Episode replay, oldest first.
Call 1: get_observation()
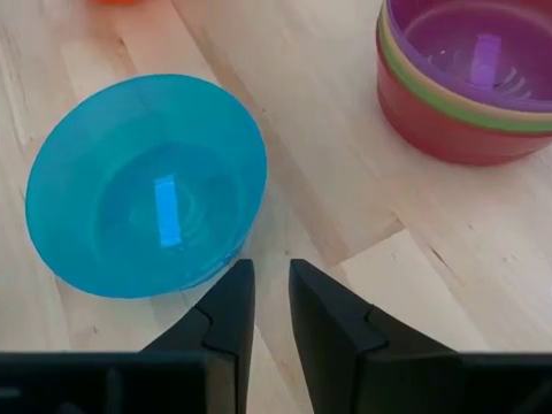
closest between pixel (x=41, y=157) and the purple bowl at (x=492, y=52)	pixel (x=41, y=157)
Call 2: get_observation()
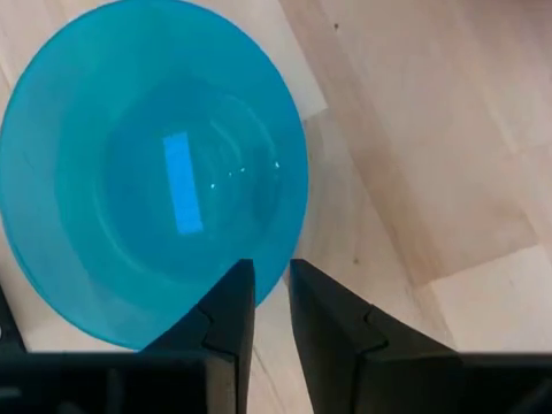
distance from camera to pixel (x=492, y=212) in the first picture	20.7 centimeters
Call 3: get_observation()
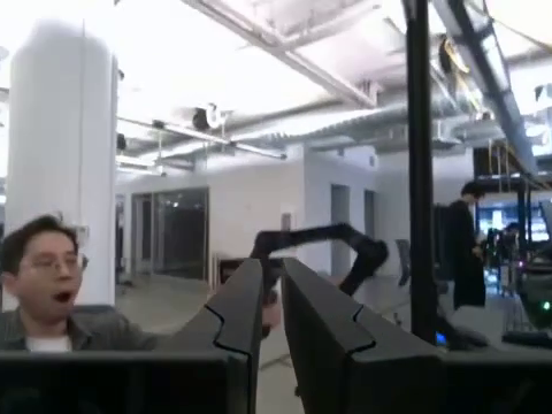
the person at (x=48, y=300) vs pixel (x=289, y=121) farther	pixel (x=289, y=121)
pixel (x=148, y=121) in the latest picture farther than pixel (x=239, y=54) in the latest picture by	88.8 centimeters
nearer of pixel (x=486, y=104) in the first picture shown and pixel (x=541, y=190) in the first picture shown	pixel (x=486, y=104) in the first picture shown
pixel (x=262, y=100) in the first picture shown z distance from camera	24.5 centimeters
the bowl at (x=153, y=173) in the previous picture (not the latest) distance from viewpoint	16.5 centimeters
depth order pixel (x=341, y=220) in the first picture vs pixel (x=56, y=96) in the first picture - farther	pixel (x=56, y=96) in the first picture
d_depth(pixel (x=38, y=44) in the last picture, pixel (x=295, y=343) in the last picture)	236.7 centimeters
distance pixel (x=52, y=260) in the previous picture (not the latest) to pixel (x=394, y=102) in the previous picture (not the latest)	14.9 centimeters
